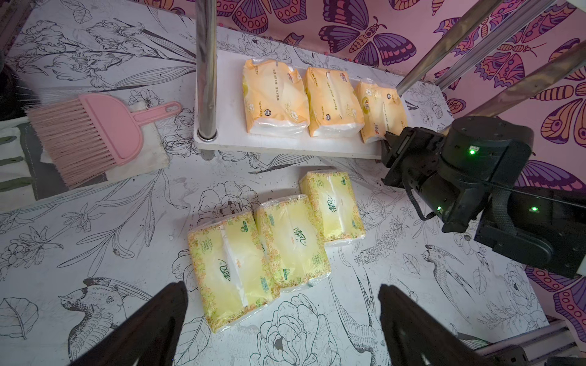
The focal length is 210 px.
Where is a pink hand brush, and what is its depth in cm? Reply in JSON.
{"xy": [88, 128], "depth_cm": 31.0}
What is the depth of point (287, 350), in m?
0.299
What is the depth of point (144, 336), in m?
0.067
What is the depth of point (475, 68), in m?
0.678
